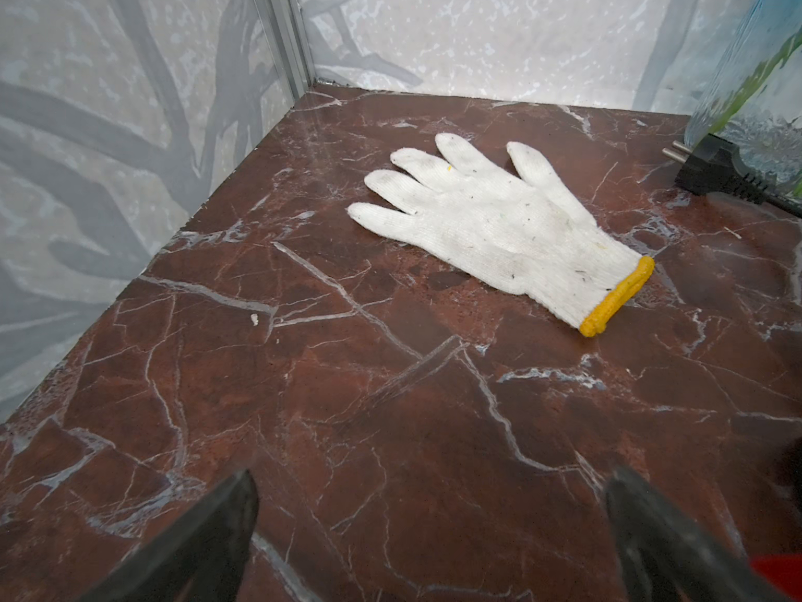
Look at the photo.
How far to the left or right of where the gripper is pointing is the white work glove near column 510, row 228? 55 millimetres to the right.
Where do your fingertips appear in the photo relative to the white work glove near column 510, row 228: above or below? Below.
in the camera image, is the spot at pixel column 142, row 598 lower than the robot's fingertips Yes.
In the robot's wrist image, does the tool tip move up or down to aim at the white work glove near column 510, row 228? Up.
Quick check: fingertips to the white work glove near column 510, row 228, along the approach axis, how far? 169 millimetres.
